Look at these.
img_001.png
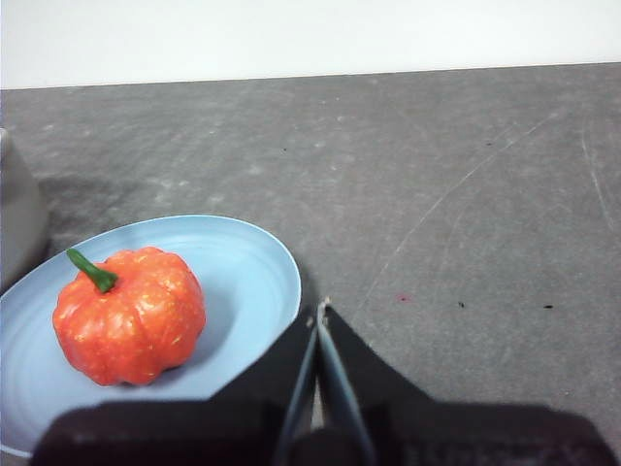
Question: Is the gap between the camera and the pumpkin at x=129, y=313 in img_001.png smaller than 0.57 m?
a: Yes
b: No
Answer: a

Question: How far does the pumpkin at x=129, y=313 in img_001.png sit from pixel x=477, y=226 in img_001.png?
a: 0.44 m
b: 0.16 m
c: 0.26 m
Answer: c

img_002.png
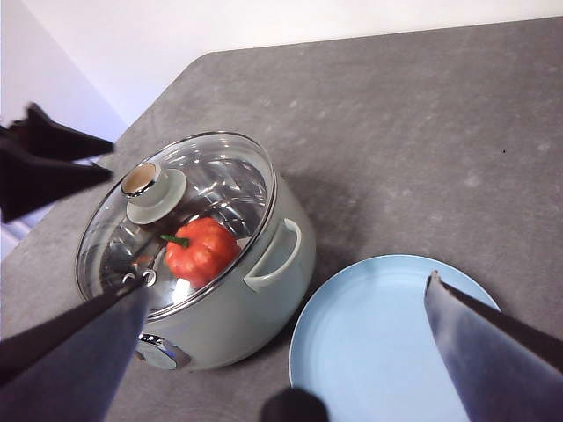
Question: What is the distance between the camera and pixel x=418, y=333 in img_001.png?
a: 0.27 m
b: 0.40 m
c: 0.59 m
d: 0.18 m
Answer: a

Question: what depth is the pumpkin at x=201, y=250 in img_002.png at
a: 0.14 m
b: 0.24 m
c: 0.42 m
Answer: c

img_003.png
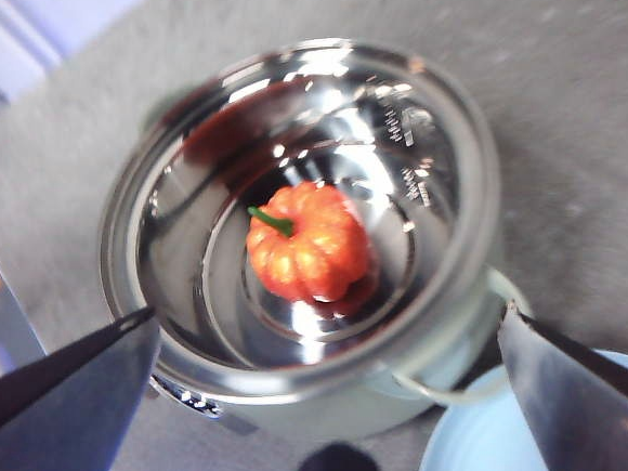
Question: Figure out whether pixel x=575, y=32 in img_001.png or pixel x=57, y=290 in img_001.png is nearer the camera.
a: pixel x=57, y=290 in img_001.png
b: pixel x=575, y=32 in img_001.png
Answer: a

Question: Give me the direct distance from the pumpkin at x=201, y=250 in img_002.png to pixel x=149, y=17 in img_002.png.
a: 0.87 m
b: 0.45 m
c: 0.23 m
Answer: a

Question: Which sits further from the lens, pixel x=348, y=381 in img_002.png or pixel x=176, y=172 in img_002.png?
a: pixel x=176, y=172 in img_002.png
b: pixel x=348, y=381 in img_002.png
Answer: a

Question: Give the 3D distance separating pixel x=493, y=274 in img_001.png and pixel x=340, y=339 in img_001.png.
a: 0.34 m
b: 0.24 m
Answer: b

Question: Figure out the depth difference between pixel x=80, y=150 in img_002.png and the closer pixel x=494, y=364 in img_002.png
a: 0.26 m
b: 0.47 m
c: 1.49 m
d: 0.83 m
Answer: a

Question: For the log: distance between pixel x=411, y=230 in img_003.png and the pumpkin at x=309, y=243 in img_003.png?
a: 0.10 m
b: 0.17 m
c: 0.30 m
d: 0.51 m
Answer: a

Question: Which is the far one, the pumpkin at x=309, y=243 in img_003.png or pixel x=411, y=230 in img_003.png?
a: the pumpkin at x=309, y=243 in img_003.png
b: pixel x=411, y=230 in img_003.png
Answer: b

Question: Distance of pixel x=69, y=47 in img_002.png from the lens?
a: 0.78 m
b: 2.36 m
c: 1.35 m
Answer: c

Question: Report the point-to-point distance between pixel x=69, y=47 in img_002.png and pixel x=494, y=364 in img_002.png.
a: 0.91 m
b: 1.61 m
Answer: b

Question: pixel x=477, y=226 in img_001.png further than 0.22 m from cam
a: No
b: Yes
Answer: b

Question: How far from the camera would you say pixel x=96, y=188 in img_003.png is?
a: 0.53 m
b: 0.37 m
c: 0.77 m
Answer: a

